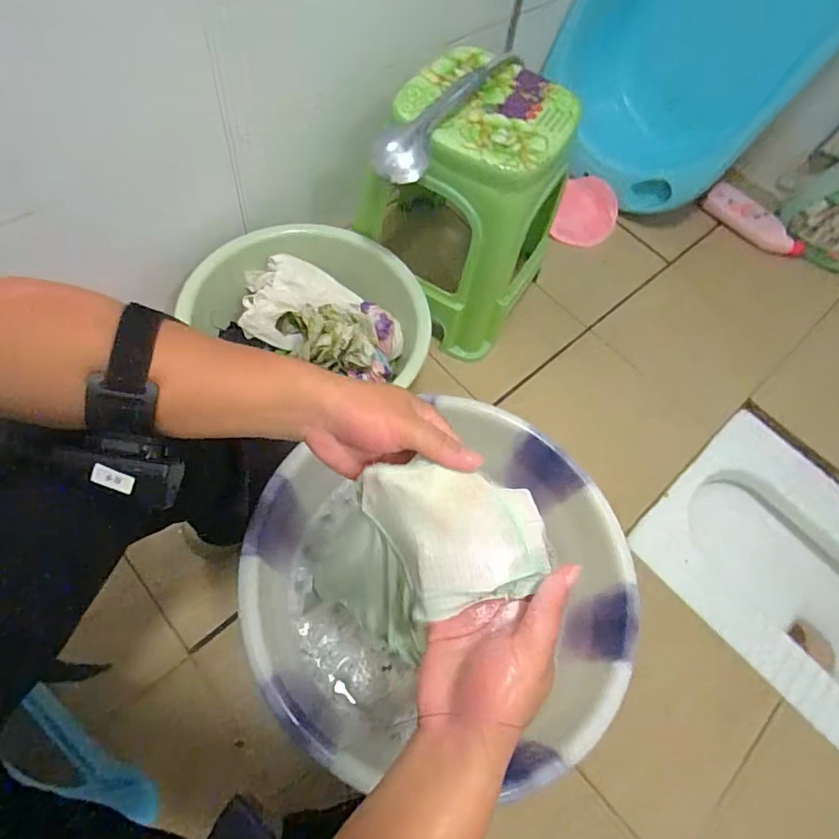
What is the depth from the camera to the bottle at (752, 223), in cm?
114.1
